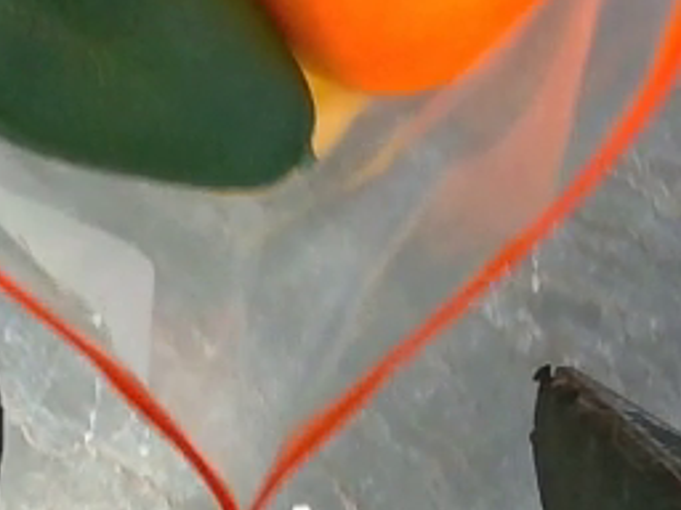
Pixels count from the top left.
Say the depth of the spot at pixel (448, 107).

34.1 centimetres

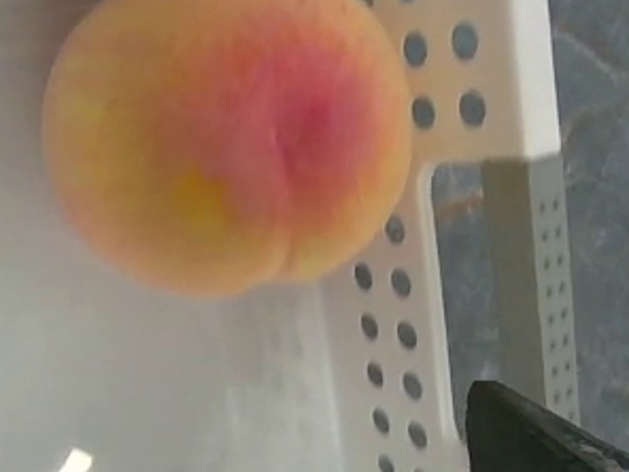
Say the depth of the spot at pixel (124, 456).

22.2 centimetres

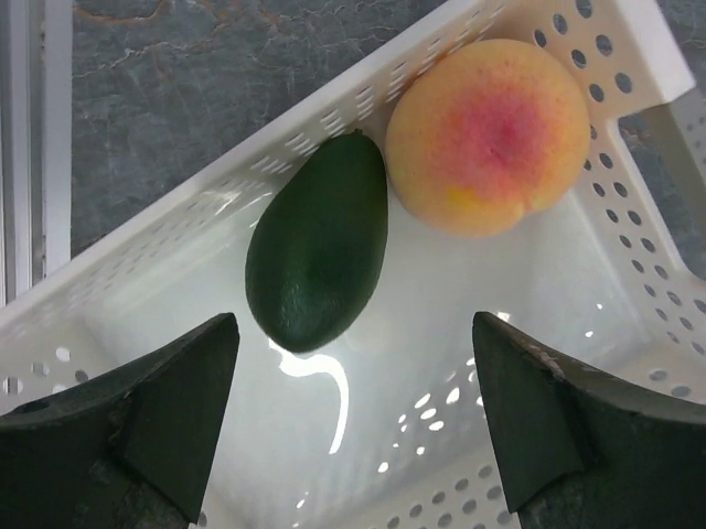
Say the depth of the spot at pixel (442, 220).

17.9 centimetres

